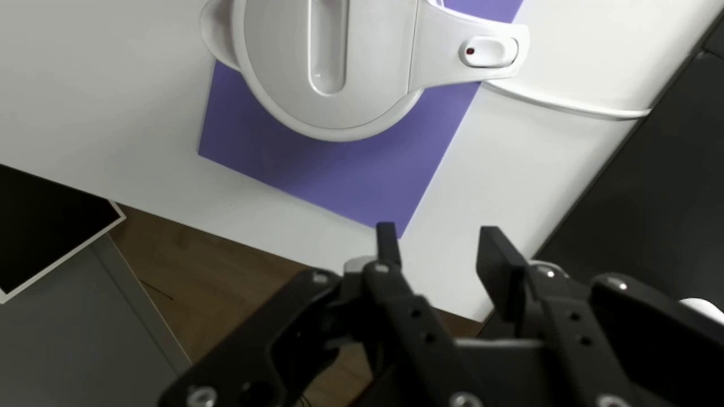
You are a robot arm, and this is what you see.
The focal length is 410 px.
camera to the white oval button near (x=491, y=52) distance pls
Measure in mm. A rough figure will do. Format: JSON
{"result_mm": 242}
Looking at the picture, what's the actual width of the white oval button near (x=491, y=52), in mm? A rough figure will do. Format: JSON
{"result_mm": 17}
Need depth of the kettle near (x=362, y=63) from the camera. Measure in mm. A rough figure will do. Format: JSON
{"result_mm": 242}
